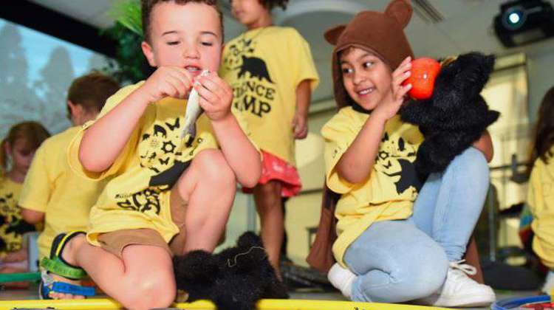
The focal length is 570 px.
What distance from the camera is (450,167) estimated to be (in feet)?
4.64

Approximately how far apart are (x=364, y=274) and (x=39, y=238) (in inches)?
47.0

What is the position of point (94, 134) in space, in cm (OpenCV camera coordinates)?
(-39, -4, 121)

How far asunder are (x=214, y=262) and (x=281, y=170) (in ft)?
2.88

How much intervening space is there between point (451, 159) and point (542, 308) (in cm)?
42

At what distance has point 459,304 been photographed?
132cm

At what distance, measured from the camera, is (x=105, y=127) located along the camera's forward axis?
1196 millimetres

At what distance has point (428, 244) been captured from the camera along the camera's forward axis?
4.27 ft

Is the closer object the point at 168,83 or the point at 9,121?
the point at 168,83

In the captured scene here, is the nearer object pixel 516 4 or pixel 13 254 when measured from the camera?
pixel 13 254

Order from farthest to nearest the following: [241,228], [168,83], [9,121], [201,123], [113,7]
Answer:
1. [241,228]
2. [9,121]
3. [113,7]
4. [201,123]
5. [168,83]

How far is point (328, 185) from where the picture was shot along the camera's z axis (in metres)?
1.50

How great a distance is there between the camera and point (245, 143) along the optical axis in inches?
51.7

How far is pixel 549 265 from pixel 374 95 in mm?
887

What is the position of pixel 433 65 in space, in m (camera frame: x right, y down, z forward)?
(0.36, -0.21, 1.31)

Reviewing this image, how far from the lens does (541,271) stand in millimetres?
2689

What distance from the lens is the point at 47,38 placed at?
12.7 feet

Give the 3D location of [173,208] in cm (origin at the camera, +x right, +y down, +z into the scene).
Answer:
(-25, 13, 137)

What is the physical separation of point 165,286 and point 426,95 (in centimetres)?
71

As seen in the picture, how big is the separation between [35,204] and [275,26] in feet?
3.58

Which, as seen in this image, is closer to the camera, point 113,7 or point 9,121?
point 113,7

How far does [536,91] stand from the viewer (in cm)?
464

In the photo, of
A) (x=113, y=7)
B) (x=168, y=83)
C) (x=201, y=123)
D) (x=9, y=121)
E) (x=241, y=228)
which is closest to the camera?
(x=168, y=83)
